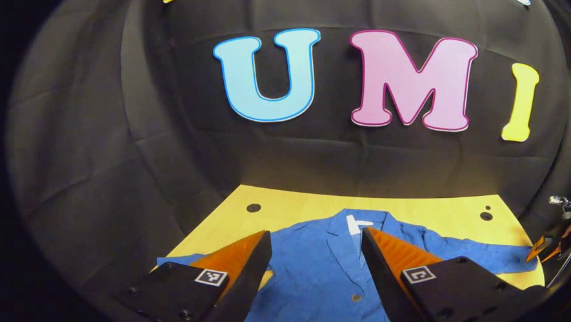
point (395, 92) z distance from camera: 43.4 cm
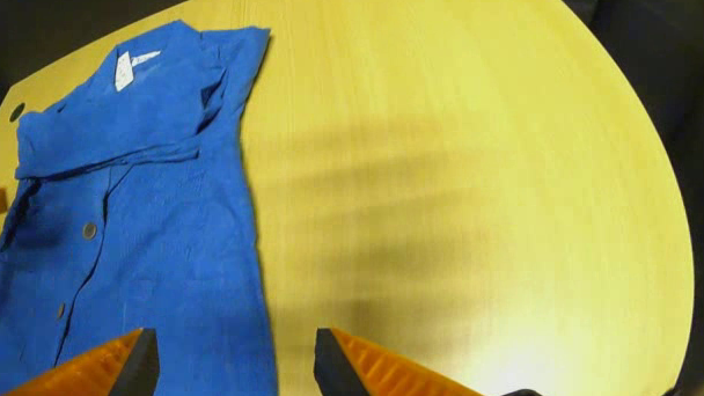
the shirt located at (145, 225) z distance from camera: 31.3 cm
